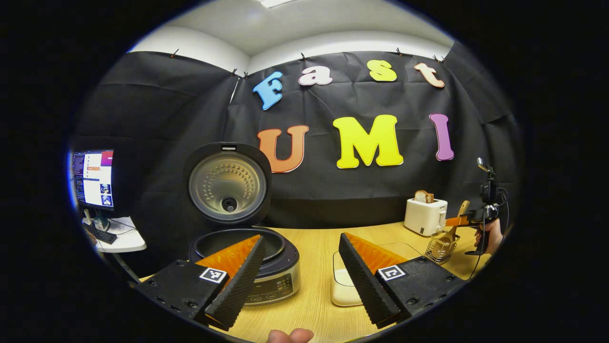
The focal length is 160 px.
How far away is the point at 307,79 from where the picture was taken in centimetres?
76.1

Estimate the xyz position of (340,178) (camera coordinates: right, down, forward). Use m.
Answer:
(0.170, 0.030, 0.671)

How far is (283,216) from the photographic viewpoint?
0.734m

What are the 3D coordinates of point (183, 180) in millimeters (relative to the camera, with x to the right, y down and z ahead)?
(-258, 19, 250)

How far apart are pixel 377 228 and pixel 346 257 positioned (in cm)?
61.7

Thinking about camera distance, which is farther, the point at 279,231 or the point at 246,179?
the point at 279,231

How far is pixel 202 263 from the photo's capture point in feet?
0.234

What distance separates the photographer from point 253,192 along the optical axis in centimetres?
36.2

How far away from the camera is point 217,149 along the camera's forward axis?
0.269m

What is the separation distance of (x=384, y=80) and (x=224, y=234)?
3.308ft

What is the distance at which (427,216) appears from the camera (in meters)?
0.391

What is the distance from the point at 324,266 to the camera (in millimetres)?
359

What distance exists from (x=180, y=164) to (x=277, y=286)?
87.4 cm

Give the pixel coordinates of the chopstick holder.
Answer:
(442,247)

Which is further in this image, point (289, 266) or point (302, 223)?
point (302, 223)

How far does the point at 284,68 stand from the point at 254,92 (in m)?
0.293

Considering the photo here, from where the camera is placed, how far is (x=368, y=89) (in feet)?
2.051

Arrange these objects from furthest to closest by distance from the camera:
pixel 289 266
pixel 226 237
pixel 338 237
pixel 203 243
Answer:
pixel 338 237, pixel 226 237, pixel 203 243, pixel 289 266
